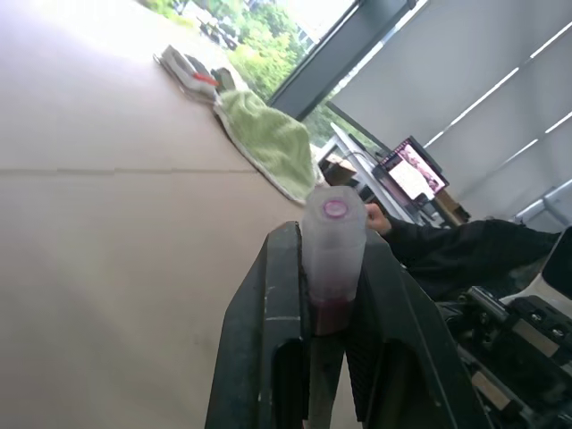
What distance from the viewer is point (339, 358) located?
7.2 cm

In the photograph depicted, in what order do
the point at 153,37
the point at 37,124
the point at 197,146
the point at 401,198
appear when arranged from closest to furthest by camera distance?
the point at 37,124, the point at 197,146, the point at 153,37, the point at 401,198

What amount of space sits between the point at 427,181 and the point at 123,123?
118.2cm

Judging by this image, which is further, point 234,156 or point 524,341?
point 234,156

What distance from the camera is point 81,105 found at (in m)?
0.30

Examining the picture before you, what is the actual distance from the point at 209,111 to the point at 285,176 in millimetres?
144

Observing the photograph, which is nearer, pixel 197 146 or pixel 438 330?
pixel 438 330

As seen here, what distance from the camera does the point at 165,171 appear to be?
0.32m

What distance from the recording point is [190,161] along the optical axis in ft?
1.23

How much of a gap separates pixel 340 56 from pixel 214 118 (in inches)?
37.05

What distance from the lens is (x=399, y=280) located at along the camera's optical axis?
70 millimetres

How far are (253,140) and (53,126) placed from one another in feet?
0.89

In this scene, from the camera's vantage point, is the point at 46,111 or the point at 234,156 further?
the point at 234,156

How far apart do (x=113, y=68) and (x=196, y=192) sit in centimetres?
18.0

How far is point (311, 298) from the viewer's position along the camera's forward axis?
6.9cm

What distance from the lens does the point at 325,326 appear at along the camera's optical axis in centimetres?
6.9

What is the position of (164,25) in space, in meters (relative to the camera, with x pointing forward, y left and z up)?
(0.620, 0.216, 0.339)

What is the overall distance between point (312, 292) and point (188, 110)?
1.437ft

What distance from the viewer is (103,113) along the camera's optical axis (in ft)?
1.02

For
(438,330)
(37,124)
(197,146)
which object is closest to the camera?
(438,330)

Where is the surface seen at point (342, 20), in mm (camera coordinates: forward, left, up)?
(1255, -203, 704)

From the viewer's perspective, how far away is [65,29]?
360mm

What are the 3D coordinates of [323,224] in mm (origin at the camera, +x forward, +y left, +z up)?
(62, -7, -2)
